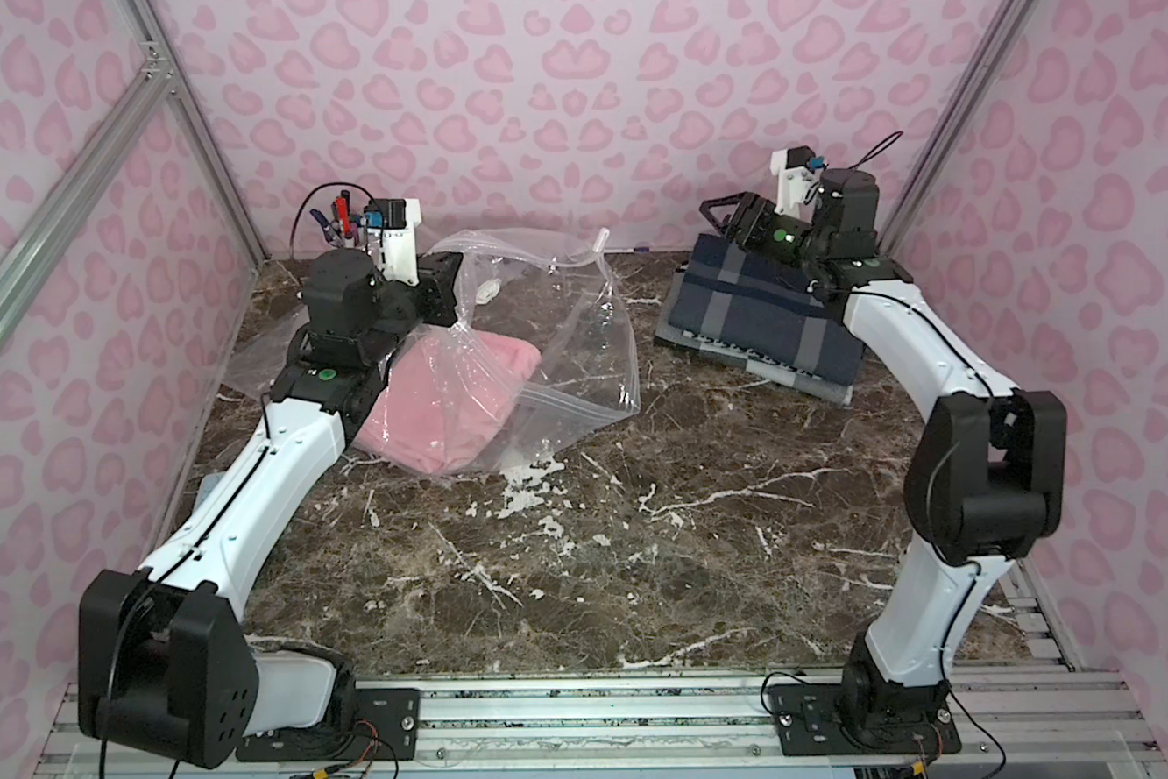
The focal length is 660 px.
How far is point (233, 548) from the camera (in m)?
0.448
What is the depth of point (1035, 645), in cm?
81.7
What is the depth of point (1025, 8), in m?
0.886
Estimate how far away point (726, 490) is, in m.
0.936
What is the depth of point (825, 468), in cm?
95.8
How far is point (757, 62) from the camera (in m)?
0.989
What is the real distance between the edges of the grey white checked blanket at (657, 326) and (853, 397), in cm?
31.5
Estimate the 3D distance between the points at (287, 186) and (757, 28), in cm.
81.0
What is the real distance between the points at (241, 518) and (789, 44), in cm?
94.2
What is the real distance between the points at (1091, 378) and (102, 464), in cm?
127.1
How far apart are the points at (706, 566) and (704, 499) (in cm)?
9.4
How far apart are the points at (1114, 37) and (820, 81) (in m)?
0.344
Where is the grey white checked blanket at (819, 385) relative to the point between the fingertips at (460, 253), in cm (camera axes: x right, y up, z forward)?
53.0, -18.6, 23.4
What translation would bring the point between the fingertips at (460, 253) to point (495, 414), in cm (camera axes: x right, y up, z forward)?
4.5, -18.5, -4.8
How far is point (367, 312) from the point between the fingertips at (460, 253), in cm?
19.7
